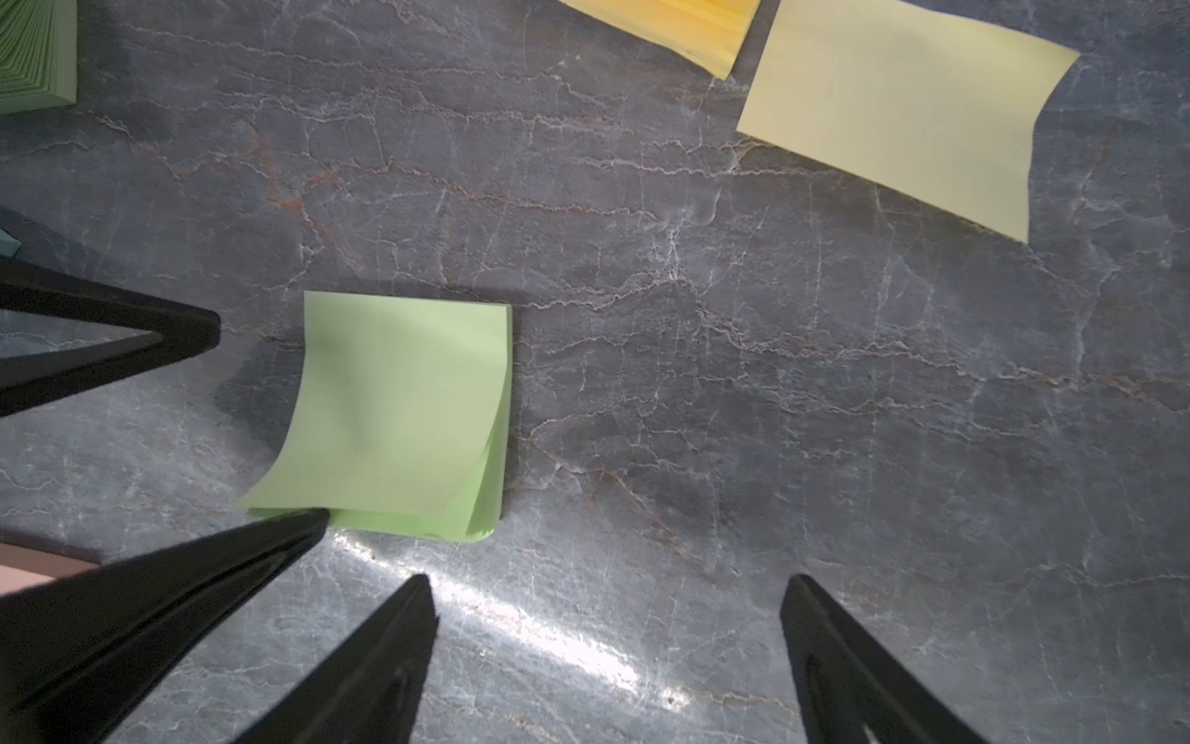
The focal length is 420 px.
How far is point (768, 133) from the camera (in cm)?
15.6
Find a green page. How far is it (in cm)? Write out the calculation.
Pixel: (394, 451)
Endpoints: (297, 403), (507, 425)
Apparent size = sqrt((507 - 297)^2 + (425 - 403)^2) = 211 px
Real size ≈ 8.3 cm
Distance from the camera = focal length * real size / apparent size = 420 * 8.3 / 211 = 16.5 cm
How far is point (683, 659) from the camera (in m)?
0.150
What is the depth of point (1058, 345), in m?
0.150
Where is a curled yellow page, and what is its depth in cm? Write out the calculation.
Pixel: (899, 91)
Endpoints: (765, 47), (1032, 140)
Apparent size = sqrt((1032 - 765)^2 + (140 - 47)^2) = 283 px
Real size ≈ 10.4 cm
Distance from the camera = focal length * real size / apparent size = 420 * 10.4 / 283 = 15.4 cm
